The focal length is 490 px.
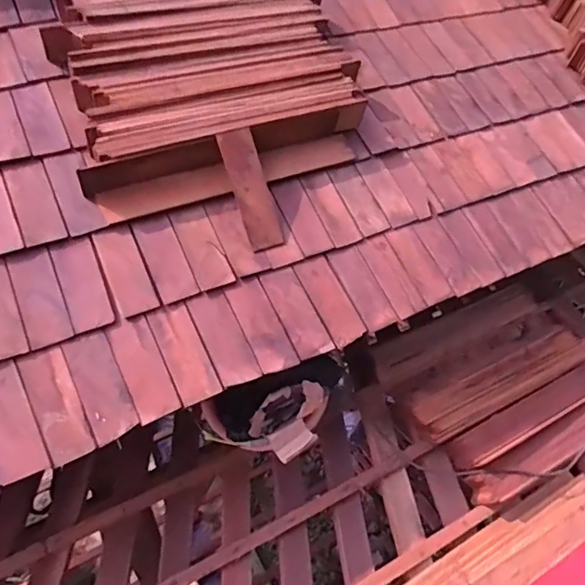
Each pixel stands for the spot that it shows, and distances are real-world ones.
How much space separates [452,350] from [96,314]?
931 mm

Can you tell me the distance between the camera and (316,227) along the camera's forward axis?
1066 millimetres

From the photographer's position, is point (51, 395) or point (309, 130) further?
point (309, 130)

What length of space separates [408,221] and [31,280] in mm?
784

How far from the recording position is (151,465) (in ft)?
3.793

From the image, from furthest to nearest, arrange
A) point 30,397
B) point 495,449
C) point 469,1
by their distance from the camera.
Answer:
point 469,1, point 495,449, point 30,397

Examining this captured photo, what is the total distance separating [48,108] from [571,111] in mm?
1316

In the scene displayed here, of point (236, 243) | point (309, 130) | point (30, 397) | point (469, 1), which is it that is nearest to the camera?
point (30, 397)

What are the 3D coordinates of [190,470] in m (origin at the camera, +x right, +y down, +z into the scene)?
(-0.246, 0.428, 1.179)

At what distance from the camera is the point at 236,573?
107.1 cm

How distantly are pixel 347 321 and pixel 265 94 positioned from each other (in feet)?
1.698

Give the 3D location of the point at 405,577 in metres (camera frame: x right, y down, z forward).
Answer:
(0.254, 0.643, 1.108)

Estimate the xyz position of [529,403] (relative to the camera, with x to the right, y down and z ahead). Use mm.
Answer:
(622, 291, 1289)

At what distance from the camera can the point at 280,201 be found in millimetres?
1055

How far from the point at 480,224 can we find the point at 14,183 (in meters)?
0.999

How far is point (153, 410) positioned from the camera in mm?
868

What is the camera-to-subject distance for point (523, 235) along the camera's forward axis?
3.826 ft

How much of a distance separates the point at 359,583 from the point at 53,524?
0.686m

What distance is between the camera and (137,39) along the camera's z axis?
1.053 metres

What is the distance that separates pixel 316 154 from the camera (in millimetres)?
1109

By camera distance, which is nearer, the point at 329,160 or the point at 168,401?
the point at 168,401

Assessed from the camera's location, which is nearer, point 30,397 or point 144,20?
point 30,397

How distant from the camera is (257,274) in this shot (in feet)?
3.276
